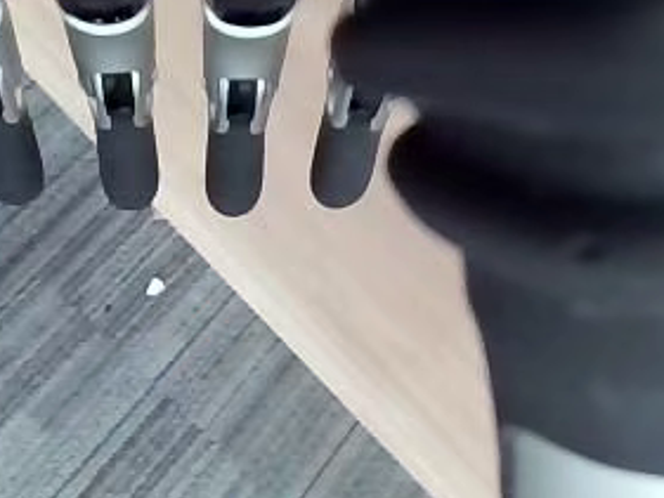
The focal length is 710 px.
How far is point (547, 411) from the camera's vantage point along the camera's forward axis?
5.6cm

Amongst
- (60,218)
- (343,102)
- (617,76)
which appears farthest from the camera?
(60,218)

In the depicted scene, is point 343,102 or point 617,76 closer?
point 617,76

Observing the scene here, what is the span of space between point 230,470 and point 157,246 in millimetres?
211

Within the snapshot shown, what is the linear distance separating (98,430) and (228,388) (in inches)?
4.88

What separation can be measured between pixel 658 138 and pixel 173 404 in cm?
59.8

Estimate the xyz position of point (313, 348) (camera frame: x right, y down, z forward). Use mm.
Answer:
(-17, 90, 652)

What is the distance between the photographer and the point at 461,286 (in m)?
0.713

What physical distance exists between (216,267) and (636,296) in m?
0.611

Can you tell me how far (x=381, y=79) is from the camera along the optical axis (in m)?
0.056

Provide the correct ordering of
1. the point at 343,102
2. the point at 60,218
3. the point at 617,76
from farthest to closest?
the point at 60,218 > the point at 343,102 > the point at 617,76

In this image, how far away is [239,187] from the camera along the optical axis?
172mm

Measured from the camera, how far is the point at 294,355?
0.676 metres

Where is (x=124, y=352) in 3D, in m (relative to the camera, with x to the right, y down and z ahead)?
(-0.177, 0.089, 0.595)

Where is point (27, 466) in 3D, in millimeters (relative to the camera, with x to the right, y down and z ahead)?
(-242, 173, 533)

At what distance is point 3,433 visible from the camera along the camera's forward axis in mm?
530

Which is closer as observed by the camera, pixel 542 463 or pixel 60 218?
pixel 542 463

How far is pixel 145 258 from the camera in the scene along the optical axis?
2.043 ft

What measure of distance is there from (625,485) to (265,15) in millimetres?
102

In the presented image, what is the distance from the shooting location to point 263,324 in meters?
0.667

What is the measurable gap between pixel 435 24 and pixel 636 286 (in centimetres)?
2.1

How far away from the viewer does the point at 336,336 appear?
25.14 inches
